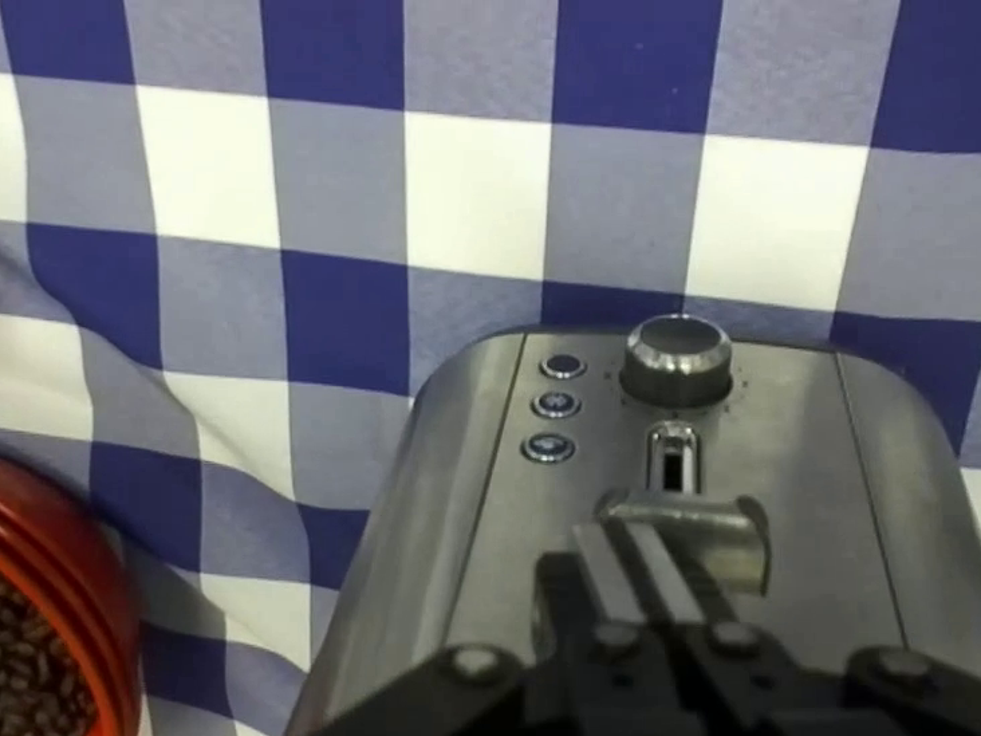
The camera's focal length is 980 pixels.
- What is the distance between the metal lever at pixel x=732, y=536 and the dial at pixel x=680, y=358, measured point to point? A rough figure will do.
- 6 cm.
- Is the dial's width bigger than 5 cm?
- No.
